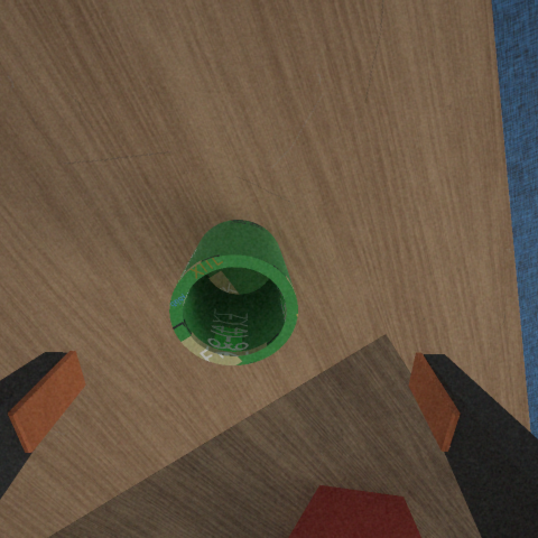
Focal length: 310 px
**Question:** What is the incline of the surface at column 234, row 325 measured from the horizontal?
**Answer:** 89°.

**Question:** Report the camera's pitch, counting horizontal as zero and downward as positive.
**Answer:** 67°.

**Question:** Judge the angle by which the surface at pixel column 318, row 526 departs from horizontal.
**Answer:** 90°.

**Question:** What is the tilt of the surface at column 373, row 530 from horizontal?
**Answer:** 90°.

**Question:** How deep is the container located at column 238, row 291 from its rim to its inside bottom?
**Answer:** 55 millimeters.

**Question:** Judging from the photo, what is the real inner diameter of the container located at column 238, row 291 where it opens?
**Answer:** 40 millimeters.

